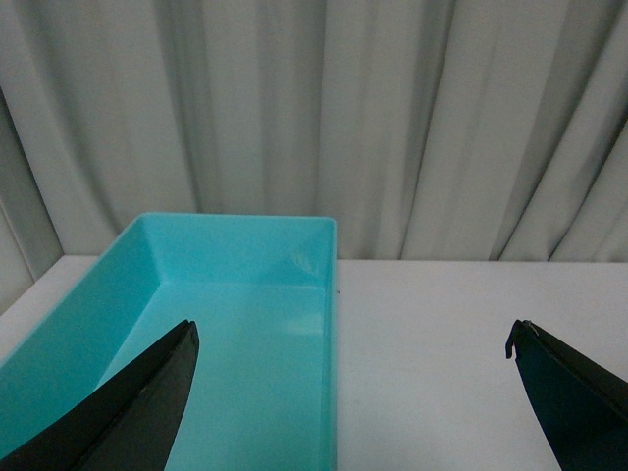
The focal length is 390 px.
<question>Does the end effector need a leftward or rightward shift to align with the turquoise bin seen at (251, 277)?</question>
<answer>Left</answer>
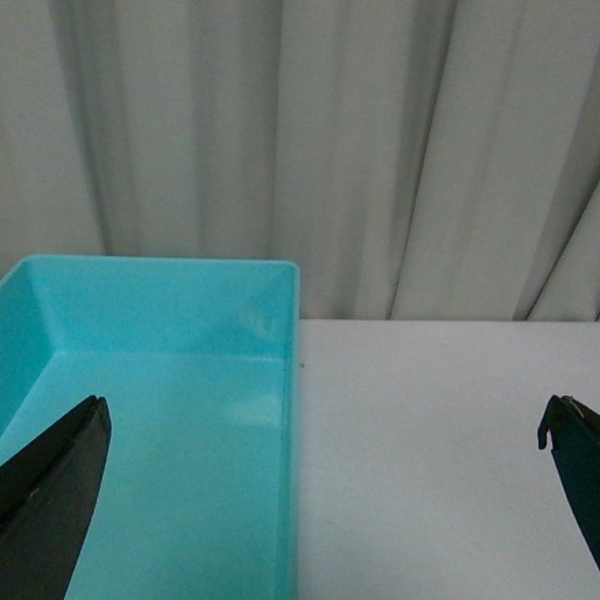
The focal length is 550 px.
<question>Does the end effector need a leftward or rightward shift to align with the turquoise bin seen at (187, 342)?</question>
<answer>Left</answer>
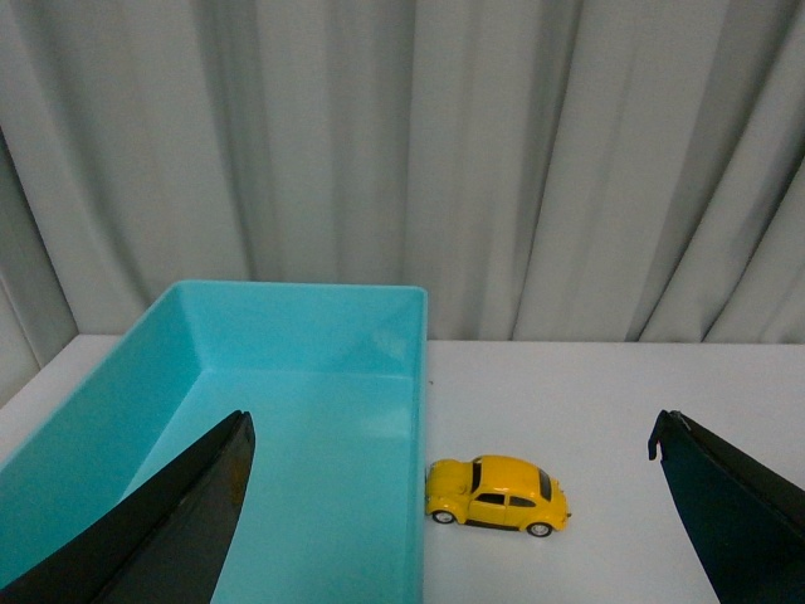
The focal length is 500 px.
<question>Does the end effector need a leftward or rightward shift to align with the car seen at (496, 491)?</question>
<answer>Right</answer>
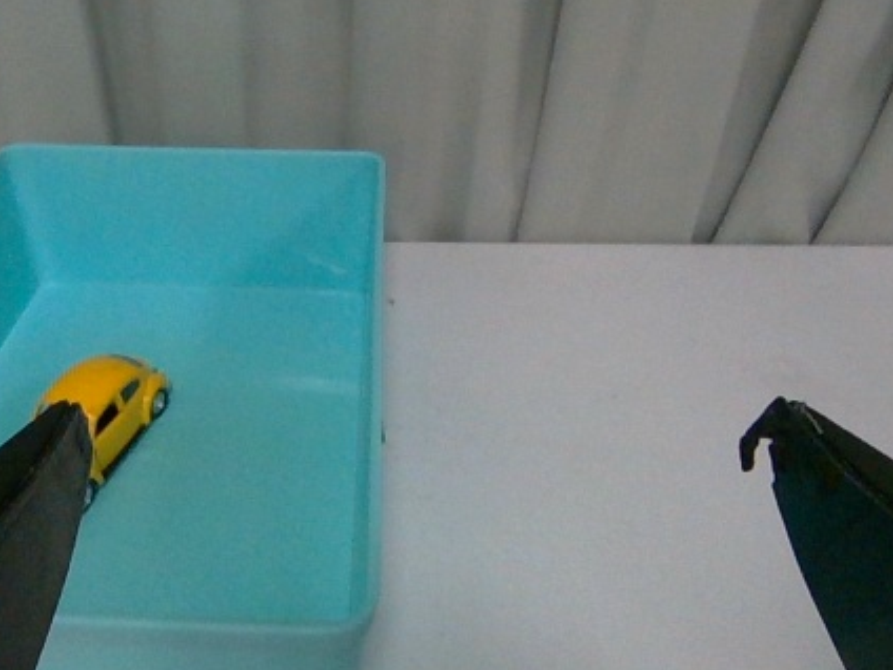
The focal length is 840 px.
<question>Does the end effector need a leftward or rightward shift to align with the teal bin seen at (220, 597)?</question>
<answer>Left</answer>
